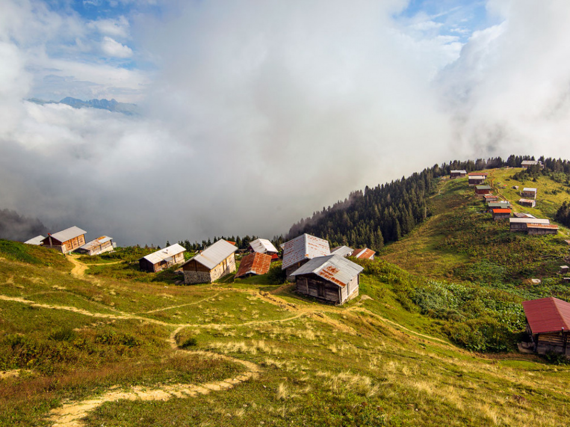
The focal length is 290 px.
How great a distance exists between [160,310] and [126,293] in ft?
20.3

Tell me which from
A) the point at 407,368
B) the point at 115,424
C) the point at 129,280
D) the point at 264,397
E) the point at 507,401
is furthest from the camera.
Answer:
the point at 129,280

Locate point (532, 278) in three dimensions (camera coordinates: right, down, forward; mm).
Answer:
(61395, 16262, 71065)

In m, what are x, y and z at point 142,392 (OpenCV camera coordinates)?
(-6.85, 8.71, 14.30)

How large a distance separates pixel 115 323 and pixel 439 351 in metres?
31.0

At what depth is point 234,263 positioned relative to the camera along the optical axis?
225ft

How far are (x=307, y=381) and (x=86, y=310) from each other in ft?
69.4

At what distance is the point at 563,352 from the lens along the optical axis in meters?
32.1

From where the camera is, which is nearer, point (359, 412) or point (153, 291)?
point (359, 412)

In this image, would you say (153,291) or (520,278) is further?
(520,278)

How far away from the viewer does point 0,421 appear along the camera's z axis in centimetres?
1086

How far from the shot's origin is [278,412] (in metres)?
13.2

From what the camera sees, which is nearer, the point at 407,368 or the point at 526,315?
the point at 407,368

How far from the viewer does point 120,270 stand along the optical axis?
68.2 m

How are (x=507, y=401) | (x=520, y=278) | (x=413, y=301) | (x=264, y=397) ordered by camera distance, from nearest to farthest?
(x=264, y=397), (x=507, y=401), (x=413, y=301), (x=520, y=278)

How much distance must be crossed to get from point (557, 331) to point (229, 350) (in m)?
36.0

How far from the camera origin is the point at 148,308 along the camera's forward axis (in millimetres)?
29972

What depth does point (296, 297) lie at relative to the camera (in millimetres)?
39869

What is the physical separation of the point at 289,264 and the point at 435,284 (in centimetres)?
2695

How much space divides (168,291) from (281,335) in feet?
64.8

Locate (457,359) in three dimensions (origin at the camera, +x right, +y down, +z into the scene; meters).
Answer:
(17.02, 14.46, 28.40)

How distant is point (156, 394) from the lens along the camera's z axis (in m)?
14.2

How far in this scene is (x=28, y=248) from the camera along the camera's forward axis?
5261cm
